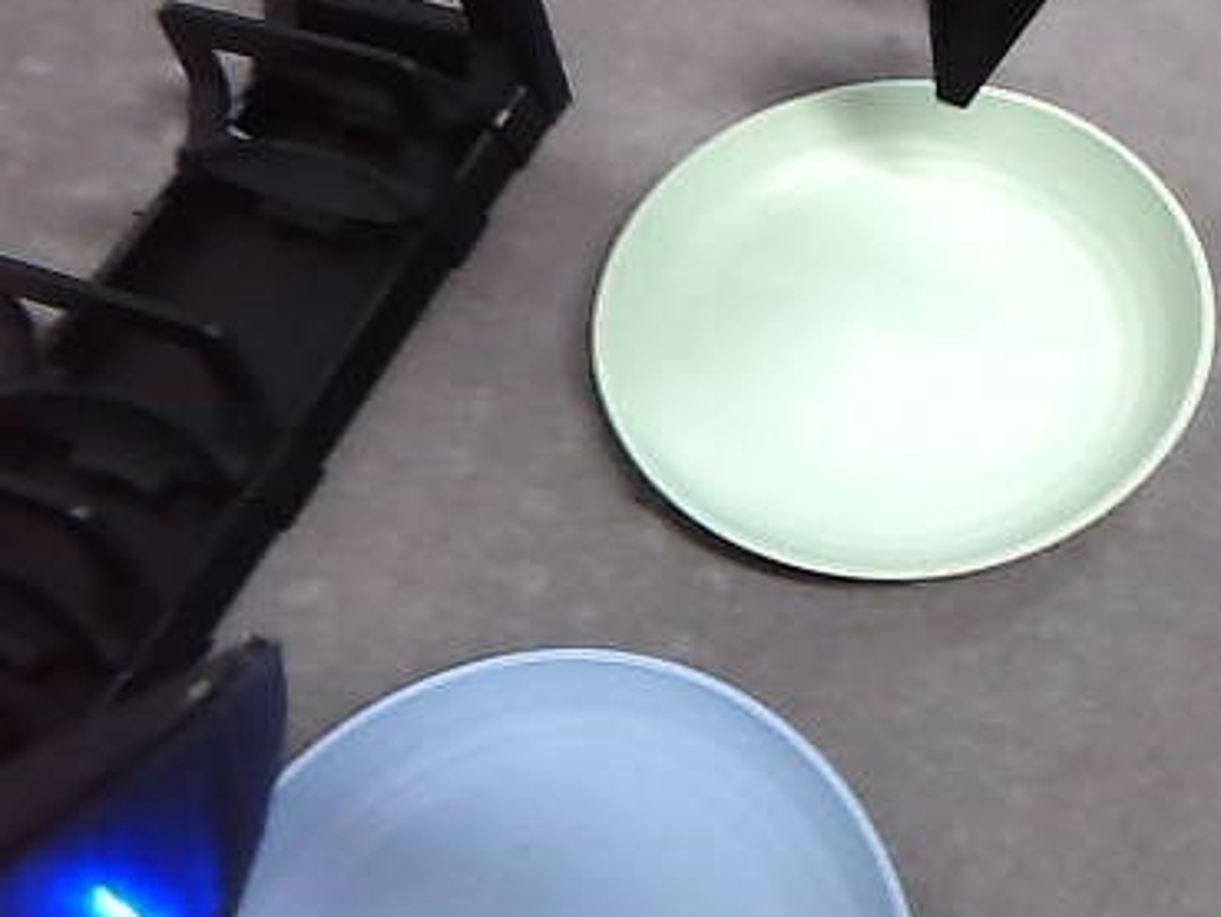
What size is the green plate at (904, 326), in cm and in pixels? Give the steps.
True span ≈ 20.3 cm
Edge pixels: (593, 329), (1212, 329)
Span in pixels = 1212 - 593 = 619 px
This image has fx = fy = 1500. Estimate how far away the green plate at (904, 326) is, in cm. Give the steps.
Distance from the camera = focal length * true span / span in pixels = 1500 * 20.3 / 619 = 49.2 cm
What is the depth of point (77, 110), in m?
0.615
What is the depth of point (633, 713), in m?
0.428
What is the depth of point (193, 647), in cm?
46.4
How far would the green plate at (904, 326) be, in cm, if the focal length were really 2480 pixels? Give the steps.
Distance from the camera = focal length * true span / span in pixels = 2480 * 20.3 / 619 = 81.3 cm
